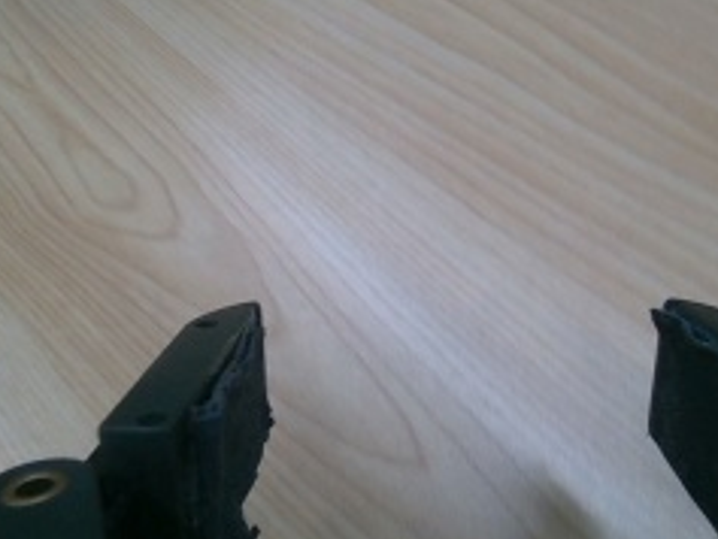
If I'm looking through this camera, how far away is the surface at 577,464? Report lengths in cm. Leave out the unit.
12.5
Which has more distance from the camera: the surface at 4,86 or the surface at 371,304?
surface at 4,86
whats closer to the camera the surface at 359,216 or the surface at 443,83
surface at 359,216
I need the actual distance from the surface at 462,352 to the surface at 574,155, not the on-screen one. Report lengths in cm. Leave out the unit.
6.7
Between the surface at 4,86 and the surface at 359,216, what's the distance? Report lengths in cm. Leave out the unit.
10.5
